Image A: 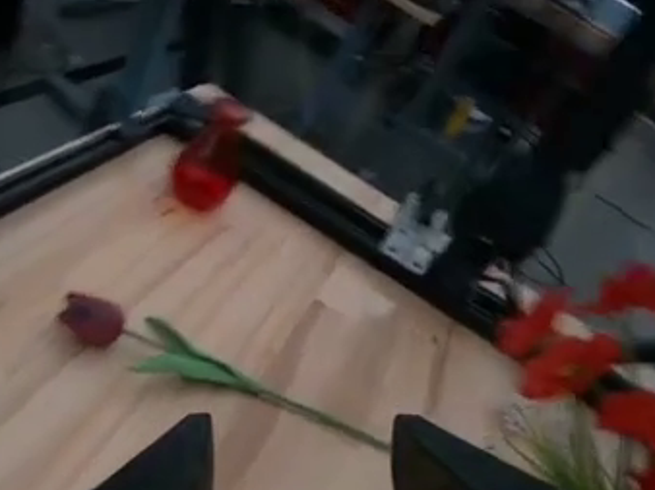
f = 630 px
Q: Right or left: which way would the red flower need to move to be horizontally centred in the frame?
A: right
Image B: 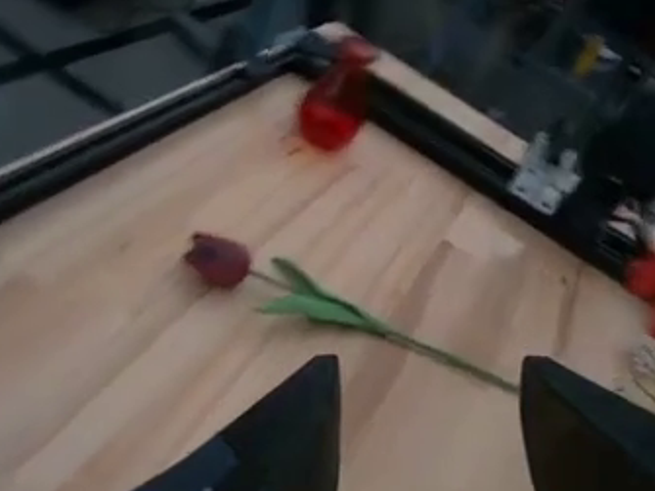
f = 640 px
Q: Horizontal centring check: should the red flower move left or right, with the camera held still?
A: right
